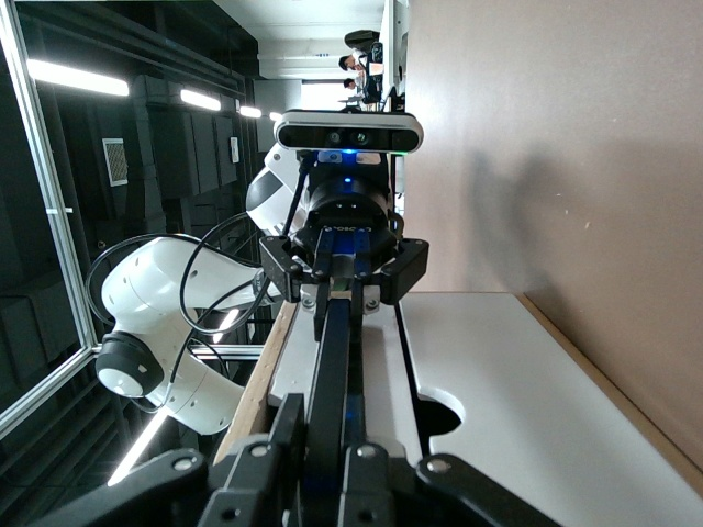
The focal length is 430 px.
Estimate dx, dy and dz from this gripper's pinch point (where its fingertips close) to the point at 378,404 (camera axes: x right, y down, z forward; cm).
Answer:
(2.3, 1.0, 4.8)

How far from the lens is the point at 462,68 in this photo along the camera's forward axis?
0.585m

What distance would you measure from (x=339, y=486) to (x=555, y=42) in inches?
12.93

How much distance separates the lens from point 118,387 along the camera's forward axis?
0.649 meters

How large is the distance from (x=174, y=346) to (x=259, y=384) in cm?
50.2

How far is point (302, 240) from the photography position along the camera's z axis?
12.39 inches

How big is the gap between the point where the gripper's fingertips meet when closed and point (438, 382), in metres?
0.086

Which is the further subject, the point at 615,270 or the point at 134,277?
the point at 134,277

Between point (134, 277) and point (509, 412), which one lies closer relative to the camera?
point (509, 412)

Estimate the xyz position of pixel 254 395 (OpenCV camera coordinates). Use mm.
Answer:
(-53, 69, 224)

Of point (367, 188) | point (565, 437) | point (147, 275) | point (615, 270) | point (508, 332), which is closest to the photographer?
point (565, 437)

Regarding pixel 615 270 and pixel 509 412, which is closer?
pixel 509 412

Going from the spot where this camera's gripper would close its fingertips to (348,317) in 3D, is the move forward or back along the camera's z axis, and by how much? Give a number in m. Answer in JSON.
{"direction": "forward", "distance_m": 0.072}

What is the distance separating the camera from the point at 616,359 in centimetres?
23.6

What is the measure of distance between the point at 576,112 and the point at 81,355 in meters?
1.693

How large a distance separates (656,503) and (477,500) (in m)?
0.105

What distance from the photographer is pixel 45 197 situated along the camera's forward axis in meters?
1.352

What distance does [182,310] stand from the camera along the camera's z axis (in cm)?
54.5

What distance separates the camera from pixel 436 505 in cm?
10.3

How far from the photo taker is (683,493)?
15.8 cm

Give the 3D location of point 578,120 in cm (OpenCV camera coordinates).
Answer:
(14.7, -9.5, 27.6)

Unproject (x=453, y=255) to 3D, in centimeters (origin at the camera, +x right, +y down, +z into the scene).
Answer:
(15.1, -1.5, 65.1)

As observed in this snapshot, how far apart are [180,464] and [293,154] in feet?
1.037

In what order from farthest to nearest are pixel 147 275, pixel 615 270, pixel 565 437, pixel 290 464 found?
pixel 147 275, pixel 615 270, pixel 565 437, pixel 290 464

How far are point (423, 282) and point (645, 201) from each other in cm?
71.8

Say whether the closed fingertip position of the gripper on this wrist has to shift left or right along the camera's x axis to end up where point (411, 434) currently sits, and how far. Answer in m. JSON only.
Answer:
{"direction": "right", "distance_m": 0.037}

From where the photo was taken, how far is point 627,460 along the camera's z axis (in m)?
0.174
